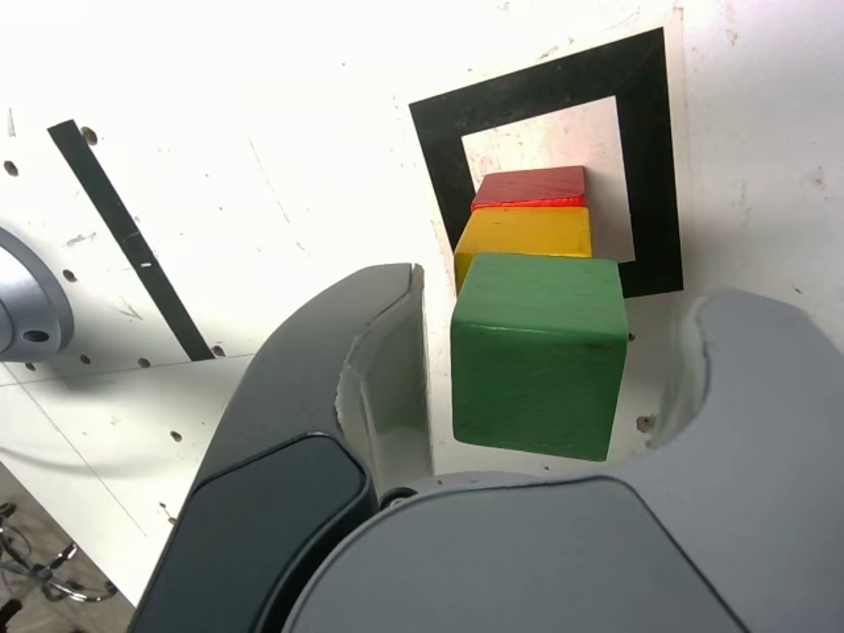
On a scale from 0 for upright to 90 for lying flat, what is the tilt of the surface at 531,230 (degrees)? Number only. 2
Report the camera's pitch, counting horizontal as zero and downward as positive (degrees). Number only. 55
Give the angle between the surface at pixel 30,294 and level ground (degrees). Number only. 30
